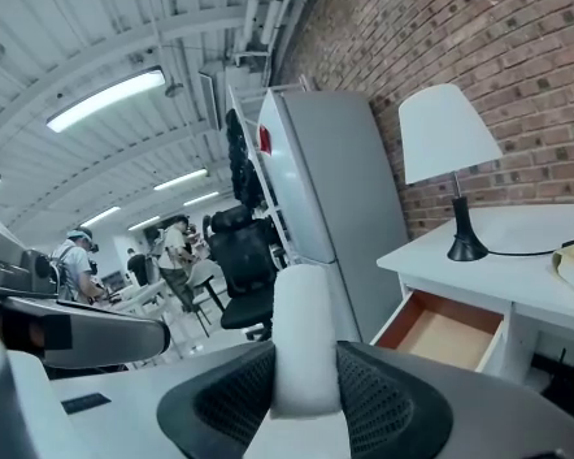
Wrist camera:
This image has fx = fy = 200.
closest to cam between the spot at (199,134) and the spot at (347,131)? spot at (347,131)
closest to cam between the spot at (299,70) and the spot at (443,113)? spot at (443,113)
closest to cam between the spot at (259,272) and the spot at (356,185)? spot at (356,185)
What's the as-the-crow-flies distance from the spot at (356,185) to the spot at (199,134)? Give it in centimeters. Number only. 297.7
